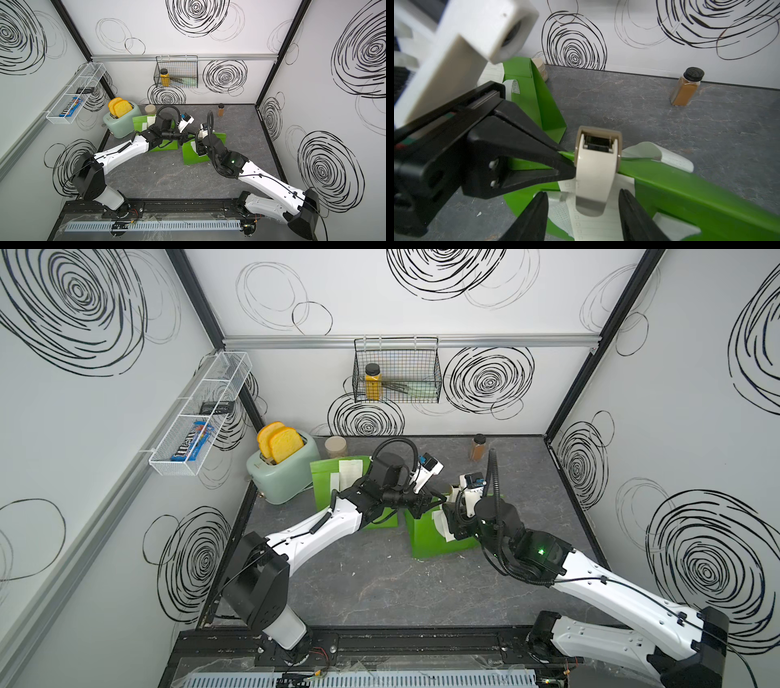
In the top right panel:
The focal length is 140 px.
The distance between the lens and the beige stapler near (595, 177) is 89 millimeters.
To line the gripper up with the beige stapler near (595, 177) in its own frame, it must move 16 millimeters up.
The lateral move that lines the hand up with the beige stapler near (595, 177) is 8 millimeters to the right.
